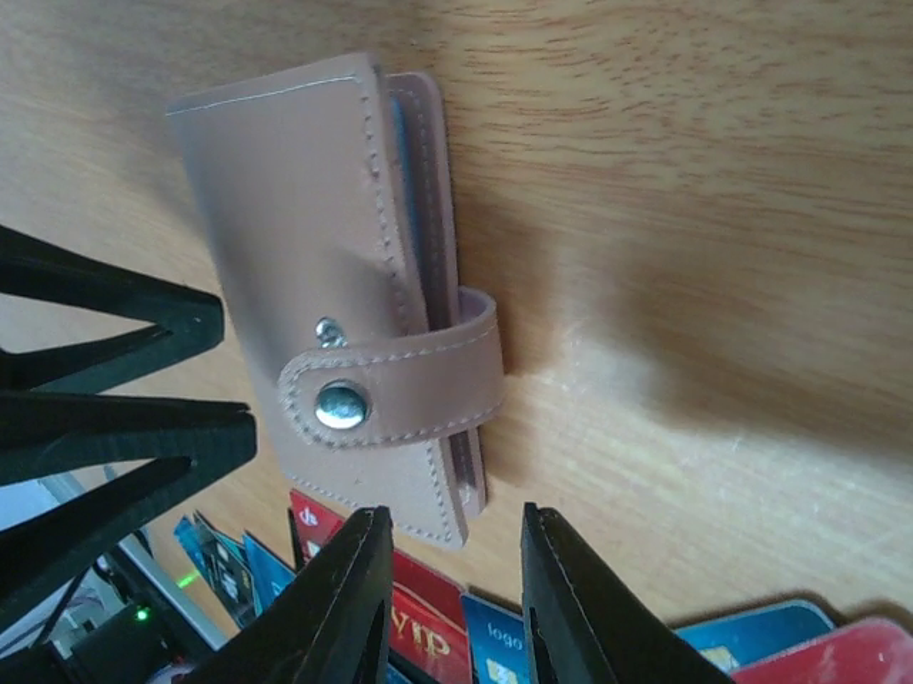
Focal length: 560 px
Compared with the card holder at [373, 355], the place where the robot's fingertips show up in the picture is lower.
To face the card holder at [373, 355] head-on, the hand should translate 1 in left and 1 in up.
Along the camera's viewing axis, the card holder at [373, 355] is 4 in out.
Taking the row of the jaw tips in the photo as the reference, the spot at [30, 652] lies below it.
